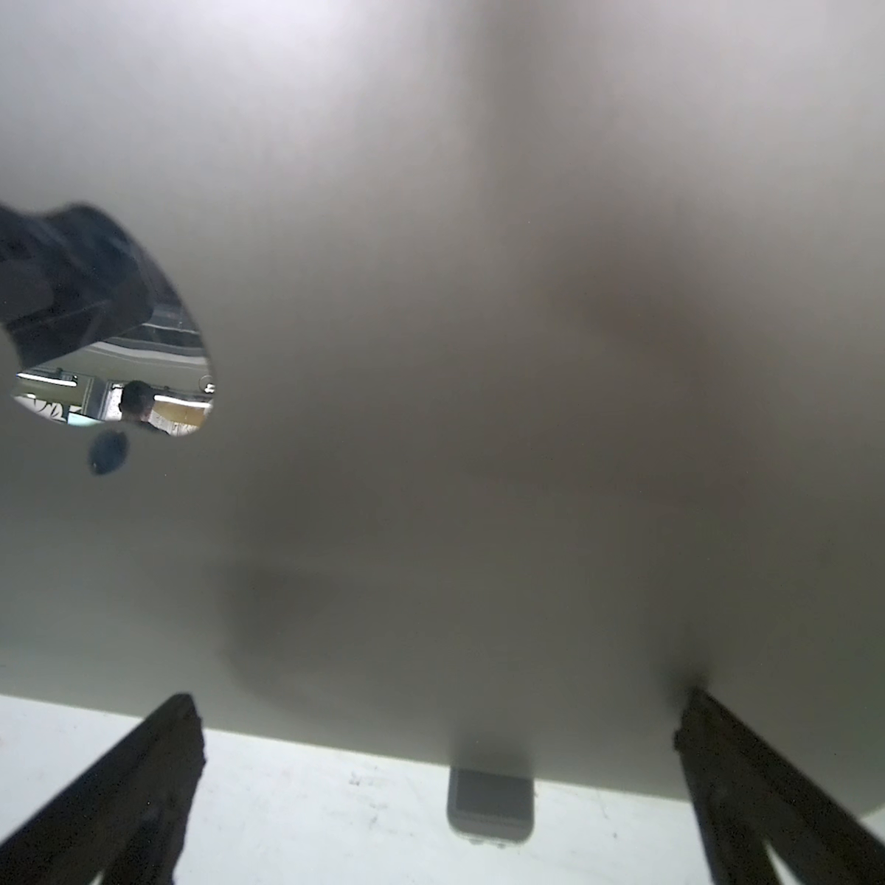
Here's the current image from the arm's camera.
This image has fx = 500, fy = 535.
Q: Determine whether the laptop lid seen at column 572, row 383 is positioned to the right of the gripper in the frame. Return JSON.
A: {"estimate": true}
